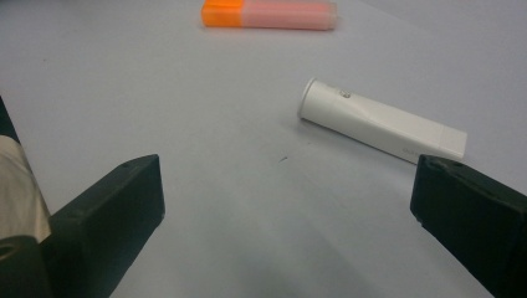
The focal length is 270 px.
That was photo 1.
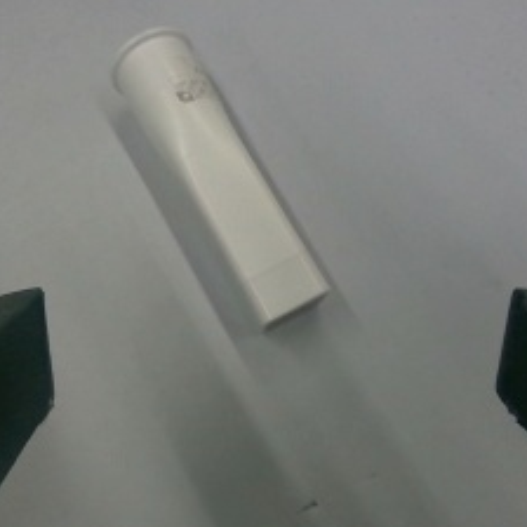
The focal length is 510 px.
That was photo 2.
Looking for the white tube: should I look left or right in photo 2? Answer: left
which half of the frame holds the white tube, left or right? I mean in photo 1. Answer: right
